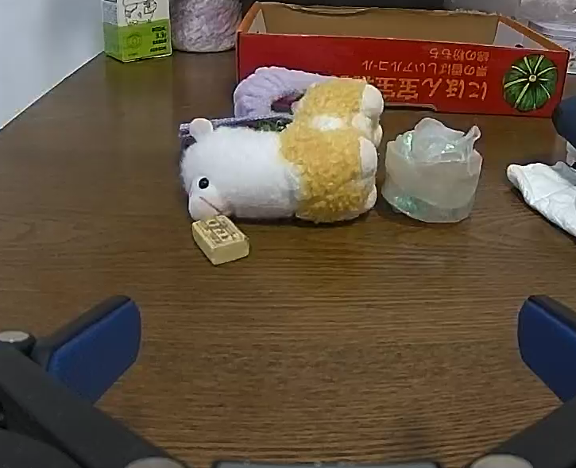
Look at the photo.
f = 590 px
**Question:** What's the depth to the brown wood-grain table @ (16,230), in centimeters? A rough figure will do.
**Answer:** 35 centimeters

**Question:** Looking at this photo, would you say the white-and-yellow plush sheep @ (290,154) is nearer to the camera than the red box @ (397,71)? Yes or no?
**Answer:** yes

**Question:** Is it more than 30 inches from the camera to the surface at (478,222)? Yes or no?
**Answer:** no

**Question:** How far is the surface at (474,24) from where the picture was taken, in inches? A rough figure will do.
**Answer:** 28 inches

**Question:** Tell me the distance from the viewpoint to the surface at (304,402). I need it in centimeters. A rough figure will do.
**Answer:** 23 centimeters

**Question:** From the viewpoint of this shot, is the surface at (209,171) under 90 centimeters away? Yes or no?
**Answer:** yes

